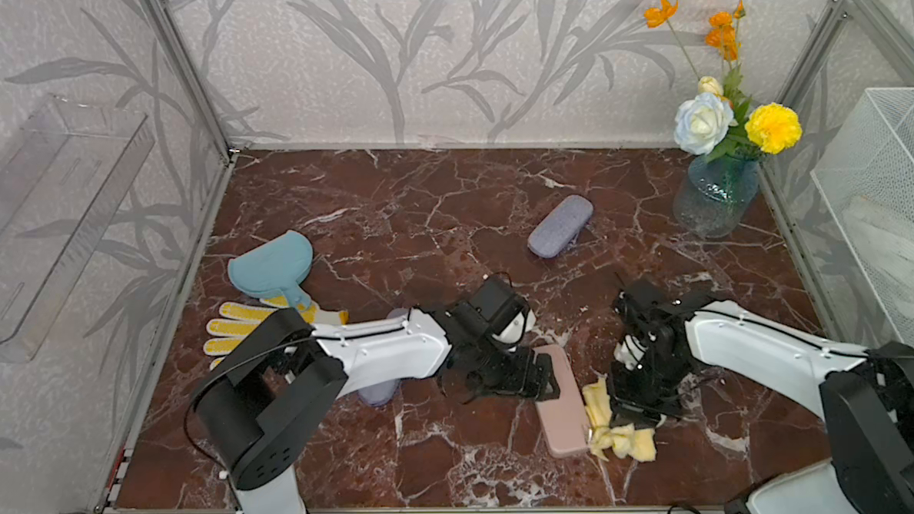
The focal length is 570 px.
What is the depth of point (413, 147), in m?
1.248
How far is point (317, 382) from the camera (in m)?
0.466
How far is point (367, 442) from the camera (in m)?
0.845
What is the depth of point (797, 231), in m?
1.151
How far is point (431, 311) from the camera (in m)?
0.665
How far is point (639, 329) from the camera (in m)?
0.731
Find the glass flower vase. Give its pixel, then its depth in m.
(714, 193), 1.009 m
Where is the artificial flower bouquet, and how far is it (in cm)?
(742, 135), 86.2 cm
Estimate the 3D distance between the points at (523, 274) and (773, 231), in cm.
50.1
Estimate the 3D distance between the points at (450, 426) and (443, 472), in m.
0.067
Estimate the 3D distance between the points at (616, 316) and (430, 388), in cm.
32.4
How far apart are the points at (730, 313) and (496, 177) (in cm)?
62.9
